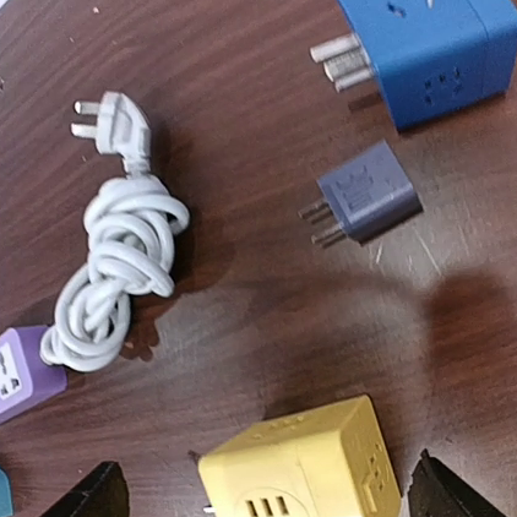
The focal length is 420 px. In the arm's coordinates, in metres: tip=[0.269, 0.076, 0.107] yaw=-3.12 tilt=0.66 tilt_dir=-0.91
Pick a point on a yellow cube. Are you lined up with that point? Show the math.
Yellow cube: at (305, 495)
Spot straight below the gripper: (319, 441)
Error right in the picture ≈ -0.004 m
Error up in the picture ≈ -0.021 m
Picture right, in the arm's axes = (cos(yaw), sin(yaw)) = (cos(-3.12), sin(-3.12)) = (-1.000, -0.022)
Picture up, in the arm's axes = (-sin(yaw), cos(yaw)) = (0.022, -1.000)
Move = error right × picture right + error up × picture up = -0.004 × (-1.000, -0.022) + (-0.021) × (0.022, -1.000) = (0.004, 0.021) m
Goal = tip + move = (0.269, 0.076) + (0.004, 0.021) = (0.273, 0.097) m
Length of the move = √(0.004² + 0.021²) = 0.021 m
Lined up (within 0.02 m)? 0.021 ≥ 0.02, so no
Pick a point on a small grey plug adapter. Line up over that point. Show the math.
Small grey plug adapter: at (369, 194)
Spot straight below the gripper: (319, 441)
Error right in the picture ≈ 0.014 m
Error up in the picture ≈ 0.088 m
Picture right, in the arm's axes = (cos(yaw), sin(yaw)) = (cos(-3.12), sin(-3.12)) = (-1.000, -0.022)
Picture up, in the arm's axes = (-sin(yaw), cos(yaw)) = (0.022, -1.000)
Move = error right × picture right + error up × picture up = 0.014 × (-1.000, -0.022) + 0.088 × (0.022, -1.000) = (-0.012, -0.088) m
Goal = tip + move = (0.269, 0.076) + (-0.012, -0.088) = (0.257, -0.012) m
Length of the move = √((-0.012)² + (-0.088)²) = 0.089 m
Lined up to begin with (within 0.02 m)? 0.089 ≥ 0.02, so no
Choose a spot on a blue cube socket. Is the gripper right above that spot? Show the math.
Blue cube socket: at (434, 30)
Spot straight below the gripper: (319, 441)
Error right in the picture ≈ 0.050 m
Error up in the picture ≈ 0.135 m
Picture right, in the arm's axes = (cos(yaw), sin(yaw)) = (cos(-3.12), sin(-3.12)) = (-1.000, -0.022)
Picture up, in the arm's axes = (-sin(yaw), cos(yaw)) = (0.022, -1.000)
Move = error right × picture right + error up × picture up = 0.050 × (-1.000, -0.022) + 0.135 × (0.022, -1.000) = (-0.047, -0.136) m
Goal = tip + move = (0.269, 0.076) + (-0.047, -0.136) = (0.222, -0.060) m
Length of the move = √((-0.047)² + (-0.136)²) = 0.144 m
Lined up (within 0.02 m)? 0.144 ≥ 0.02, so no
